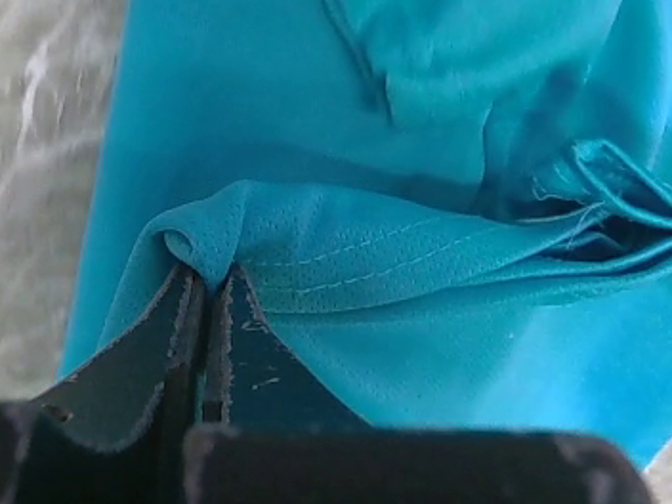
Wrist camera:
1. What is the depth value of pixel (x=377, y=90)?
I'd say 7.6 inches.
2. What is the depth value of pixel (x=613, y=155)?
I'd say 8.0 inches.
3. What is the depth value of pixel (x=8, y=6)?
I'd say 5.9 inches.
4. What is the depth value of pixel (x=237, y=378)?
I'd say 3.5 inches.
5. What is the depth value of pixel (x=491, y=294)?
I'd say 7.5 inches.
6. What is the depth value of pixel (x=18, y=304)?
I'd say 7.2 inches.
7. How far does pixel (x=380, y=27) lie from the point of view of this shot?
Its depth is about 7.2 inches.
